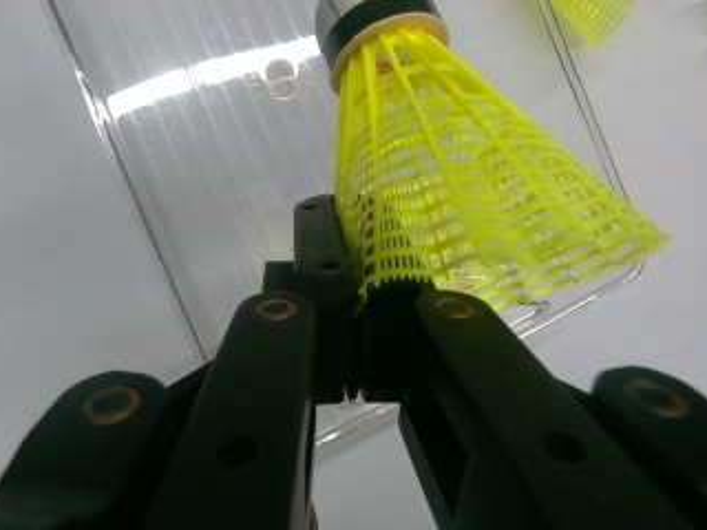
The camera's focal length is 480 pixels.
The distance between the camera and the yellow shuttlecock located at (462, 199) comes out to 9.3 cm.
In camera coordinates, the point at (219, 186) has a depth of 20.5 cm.
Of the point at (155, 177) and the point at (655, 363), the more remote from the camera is the point at (655, 363).
